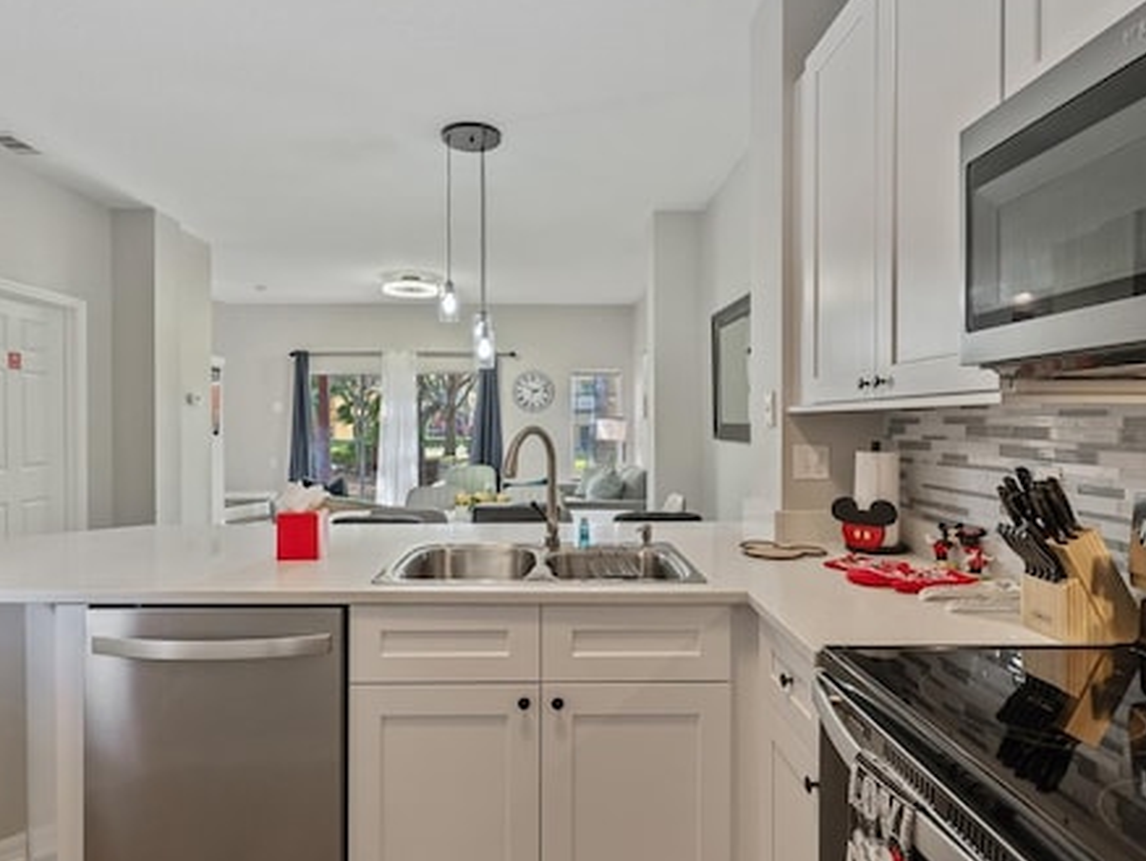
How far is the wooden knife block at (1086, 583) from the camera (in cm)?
129.4
